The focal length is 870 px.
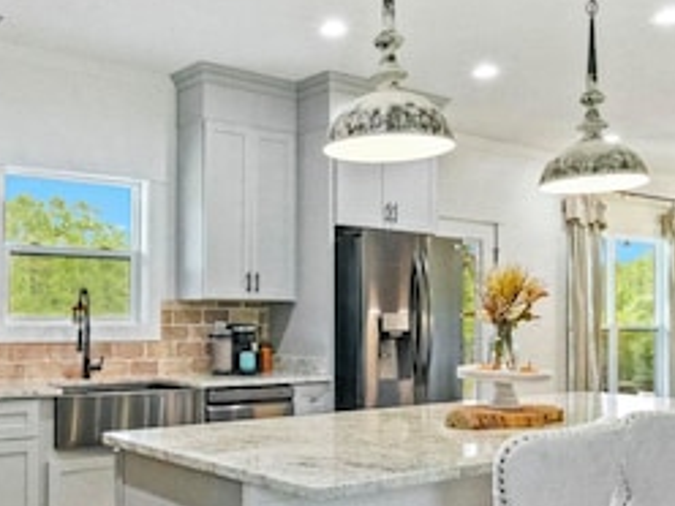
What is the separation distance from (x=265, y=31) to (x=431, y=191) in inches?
70.9

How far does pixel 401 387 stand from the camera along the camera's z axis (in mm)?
5350

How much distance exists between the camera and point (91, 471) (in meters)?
4.09

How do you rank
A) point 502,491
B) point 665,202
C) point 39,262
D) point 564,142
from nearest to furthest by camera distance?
point 502,491, point 39,262, point 564,142, point 665,202

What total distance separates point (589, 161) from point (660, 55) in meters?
2.24

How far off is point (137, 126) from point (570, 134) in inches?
145

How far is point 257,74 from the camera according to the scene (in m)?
5.36

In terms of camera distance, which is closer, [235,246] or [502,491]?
[502,491]

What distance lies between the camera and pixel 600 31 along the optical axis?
191 inches

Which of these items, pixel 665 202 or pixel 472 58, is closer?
pixel 472 58

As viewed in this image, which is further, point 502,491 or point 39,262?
point 39,262

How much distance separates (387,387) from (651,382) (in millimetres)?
4736

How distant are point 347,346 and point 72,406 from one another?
1.80 metres

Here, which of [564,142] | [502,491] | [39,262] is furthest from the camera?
[564,142]

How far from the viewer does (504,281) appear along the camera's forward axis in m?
3.04

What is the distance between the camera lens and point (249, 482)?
191cm

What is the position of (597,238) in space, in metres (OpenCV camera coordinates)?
(2.25, -0.09, 8.17)

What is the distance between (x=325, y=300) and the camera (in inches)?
209

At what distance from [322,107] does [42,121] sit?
66.0 inches

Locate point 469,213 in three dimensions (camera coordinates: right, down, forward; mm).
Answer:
(1022, -289, 7308)

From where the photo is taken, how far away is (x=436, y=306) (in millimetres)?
5622

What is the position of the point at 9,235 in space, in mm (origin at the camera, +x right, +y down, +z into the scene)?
(-1799, -97, 4606)

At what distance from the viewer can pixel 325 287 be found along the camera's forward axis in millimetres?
5324
